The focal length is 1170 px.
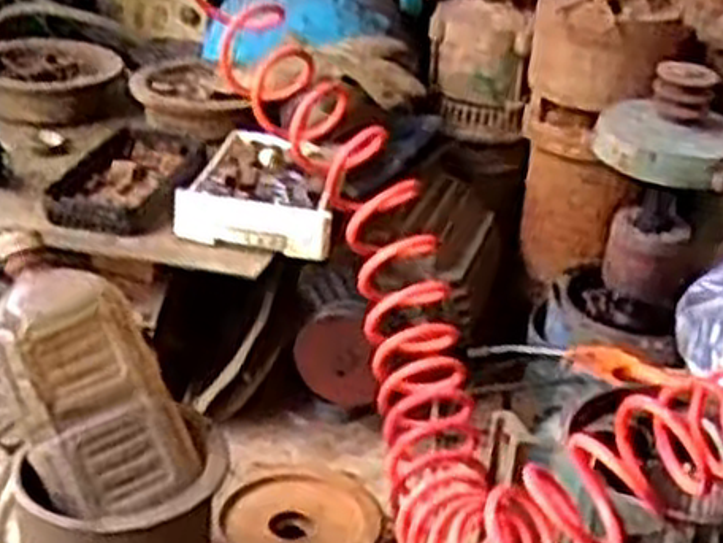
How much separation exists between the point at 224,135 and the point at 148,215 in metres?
0.18

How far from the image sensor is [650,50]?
3.815 feet

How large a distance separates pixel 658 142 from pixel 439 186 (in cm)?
28.3

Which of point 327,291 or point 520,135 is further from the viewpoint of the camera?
point 520,135

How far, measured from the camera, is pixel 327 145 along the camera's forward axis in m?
1.09

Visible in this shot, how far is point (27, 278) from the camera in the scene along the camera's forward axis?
2.607 ft

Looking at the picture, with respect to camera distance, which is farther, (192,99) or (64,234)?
(192,99)

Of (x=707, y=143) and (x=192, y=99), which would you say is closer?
(x=707, y=143)

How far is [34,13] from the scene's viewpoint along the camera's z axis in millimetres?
1387

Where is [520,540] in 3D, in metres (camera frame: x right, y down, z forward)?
(0.107, 0.181, 0.778)

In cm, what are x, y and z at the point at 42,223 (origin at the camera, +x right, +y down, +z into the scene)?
(-26.9, -4.1, 102.5)

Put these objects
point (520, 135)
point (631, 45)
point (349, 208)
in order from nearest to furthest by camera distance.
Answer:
1. point (349, 208)
2. point (631, 45)
3. point (520, 135)

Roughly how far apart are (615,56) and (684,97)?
0.13m

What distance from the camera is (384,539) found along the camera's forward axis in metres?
0.90

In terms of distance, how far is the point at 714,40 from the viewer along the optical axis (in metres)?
1.35

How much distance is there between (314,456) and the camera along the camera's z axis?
1133 millimetres

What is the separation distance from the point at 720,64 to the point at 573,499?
2.468ft

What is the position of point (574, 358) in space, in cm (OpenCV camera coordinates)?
(18.2, 7.4, 98.5)

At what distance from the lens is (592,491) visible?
741 mm

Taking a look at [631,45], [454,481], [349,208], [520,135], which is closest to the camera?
[454,481]

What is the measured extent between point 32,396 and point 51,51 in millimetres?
629

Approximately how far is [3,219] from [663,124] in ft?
1.92

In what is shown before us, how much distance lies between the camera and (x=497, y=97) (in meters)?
1.31
